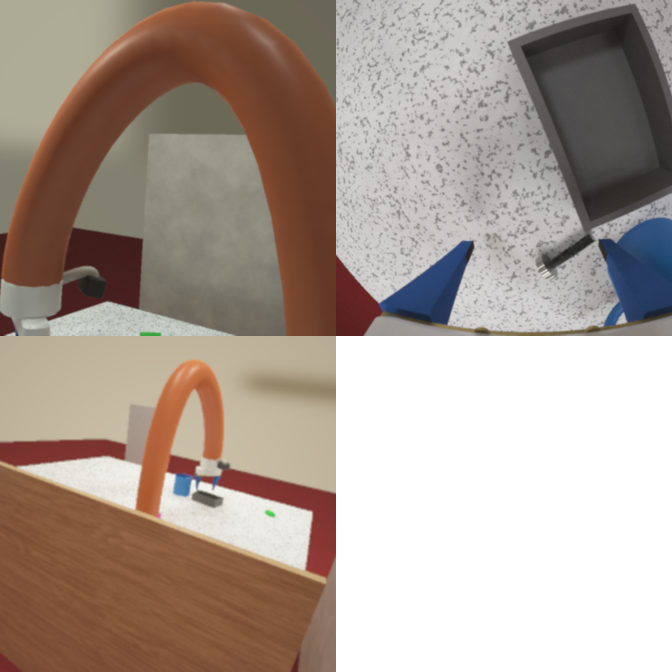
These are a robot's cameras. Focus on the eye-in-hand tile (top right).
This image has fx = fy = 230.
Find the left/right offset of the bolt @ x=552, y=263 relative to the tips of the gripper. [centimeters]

1.1 cm to the right.

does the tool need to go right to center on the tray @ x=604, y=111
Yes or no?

Yes.

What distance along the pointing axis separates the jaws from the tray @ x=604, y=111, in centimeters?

About 1.9 cm.

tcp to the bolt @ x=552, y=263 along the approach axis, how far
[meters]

About 0.011 m.

